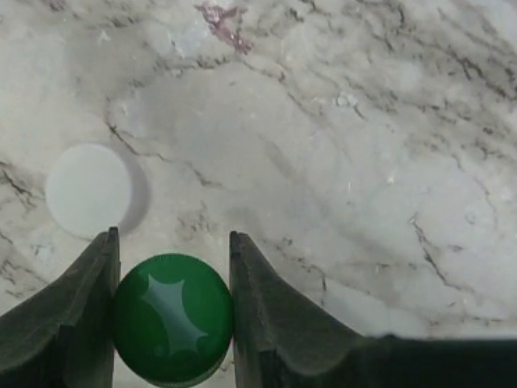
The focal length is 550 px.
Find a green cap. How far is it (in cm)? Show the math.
Pixel: (174, 314)
Edge pixels: (173, 253), (173, 387)
Span in the image = 387 − 253 = 134 px
Actual span ≈ 3.0 cm
Distance from the camera = focal length × actual span / span in the image = 550 × 3.0 / 134 = 12.3 cm
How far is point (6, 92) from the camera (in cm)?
23.8
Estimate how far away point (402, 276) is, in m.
0.198
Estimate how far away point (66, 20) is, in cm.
23.1
